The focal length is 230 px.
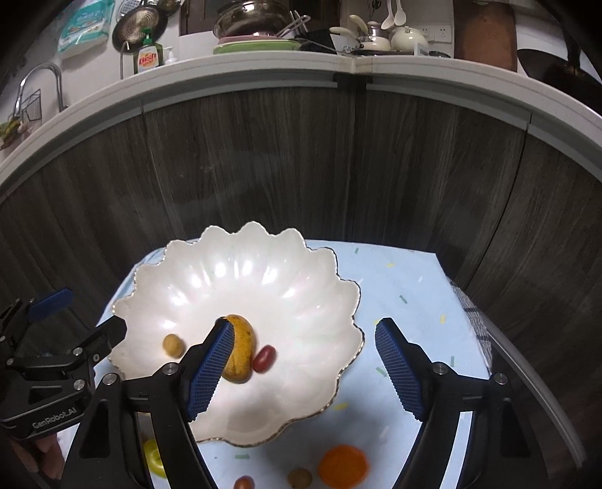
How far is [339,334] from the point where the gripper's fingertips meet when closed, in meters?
0.104

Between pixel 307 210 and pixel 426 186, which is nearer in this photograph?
pixel 426 186

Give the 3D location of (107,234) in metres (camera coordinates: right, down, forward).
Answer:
(-0.405, -0.050, 0.349)

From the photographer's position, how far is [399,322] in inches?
10.74

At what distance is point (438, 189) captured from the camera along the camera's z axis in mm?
343

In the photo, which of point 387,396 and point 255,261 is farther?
point 255,261

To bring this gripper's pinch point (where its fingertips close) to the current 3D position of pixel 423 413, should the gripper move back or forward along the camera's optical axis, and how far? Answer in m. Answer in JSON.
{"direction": "back", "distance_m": 0.072}

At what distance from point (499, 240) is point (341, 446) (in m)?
0.343

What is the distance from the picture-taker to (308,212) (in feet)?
1.888

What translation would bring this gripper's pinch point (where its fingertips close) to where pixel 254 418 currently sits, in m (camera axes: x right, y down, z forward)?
(-0.047, 0.111, 0.046)

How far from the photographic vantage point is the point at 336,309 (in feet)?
0.807

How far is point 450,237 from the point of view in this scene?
0.350 metres

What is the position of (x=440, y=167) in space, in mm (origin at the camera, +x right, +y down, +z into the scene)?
(228, -153, 322)

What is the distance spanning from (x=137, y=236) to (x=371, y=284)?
0.458 meters

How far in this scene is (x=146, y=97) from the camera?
252 millimetres

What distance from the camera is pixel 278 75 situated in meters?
0.336

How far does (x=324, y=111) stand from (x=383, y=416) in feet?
1.749

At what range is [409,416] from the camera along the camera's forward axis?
7.13 inches

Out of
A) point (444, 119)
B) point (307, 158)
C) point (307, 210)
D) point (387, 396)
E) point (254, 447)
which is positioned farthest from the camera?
point (307, 210)

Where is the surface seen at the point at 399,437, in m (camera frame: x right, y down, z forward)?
(0.094, 0.177, 0.165)

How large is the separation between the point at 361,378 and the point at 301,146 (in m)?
0.444

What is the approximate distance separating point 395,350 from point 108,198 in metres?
0.495

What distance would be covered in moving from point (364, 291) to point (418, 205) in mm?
216

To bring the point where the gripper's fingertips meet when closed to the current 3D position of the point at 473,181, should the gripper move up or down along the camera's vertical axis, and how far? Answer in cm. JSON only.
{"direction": "up", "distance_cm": 15.4}

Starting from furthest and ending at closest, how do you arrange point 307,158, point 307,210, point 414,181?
point 307,210
point 307,158
point 414,181

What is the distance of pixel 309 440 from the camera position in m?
0.173

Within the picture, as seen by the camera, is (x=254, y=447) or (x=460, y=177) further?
(x=460, y=177)
